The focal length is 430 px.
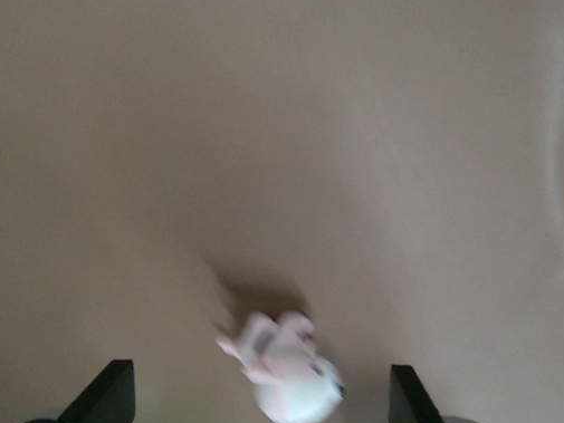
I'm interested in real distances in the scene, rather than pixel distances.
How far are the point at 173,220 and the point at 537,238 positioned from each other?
494mm

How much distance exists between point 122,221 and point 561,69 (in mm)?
550

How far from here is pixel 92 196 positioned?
55.2 cm

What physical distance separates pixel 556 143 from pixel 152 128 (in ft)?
1.574

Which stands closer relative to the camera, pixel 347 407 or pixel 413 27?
pixel 413 27

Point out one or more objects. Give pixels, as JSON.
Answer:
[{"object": "small plush", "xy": [293, 380]}]

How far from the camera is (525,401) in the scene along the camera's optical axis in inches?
29.73

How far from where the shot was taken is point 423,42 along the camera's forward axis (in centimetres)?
45.9

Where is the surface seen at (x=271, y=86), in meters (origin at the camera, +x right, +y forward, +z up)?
(-0.011, 0.483, 0.138)

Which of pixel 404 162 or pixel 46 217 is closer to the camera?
pixel 404 162

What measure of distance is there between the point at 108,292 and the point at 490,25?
59.4 centimetres

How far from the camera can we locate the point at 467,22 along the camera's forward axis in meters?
0.449

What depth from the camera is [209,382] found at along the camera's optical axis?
0.734 m

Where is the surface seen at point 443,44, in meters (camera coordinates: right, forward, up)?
(0.172, 0.460, 0.177)

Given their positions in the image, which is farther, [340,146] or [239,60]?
[340,146]

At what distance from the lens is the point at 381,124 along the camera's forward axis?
504 mm

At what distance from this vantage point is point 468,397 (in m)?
0.750

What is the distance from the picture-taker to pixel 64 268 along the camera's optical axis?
61.0 cm
